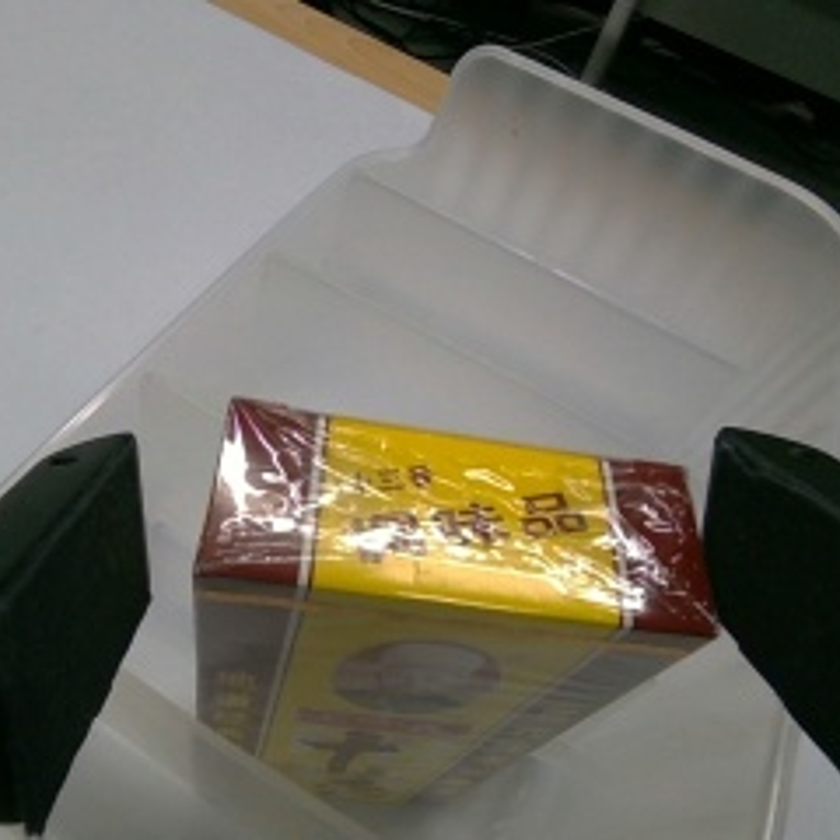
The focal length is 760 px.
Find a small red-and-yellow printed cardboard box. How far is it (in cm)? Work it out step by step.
Location: (449, 579)
Edges: (197, 584), (674, 658)
Size in the image = √((674 − 197)² + (658 − 584)²) = 483 px
True size ≈ 5.8 cm
Depth = focal length × true size / size in the image = 760 × 5.8 / 483 = 9.1 cm
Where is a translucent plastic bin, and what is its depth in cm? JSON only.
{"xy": [554, 281], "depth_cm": 22.0}
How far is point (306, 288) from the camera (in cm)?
23.9
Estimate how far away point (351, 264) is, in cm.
25.1
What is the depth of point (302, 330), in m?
0.246
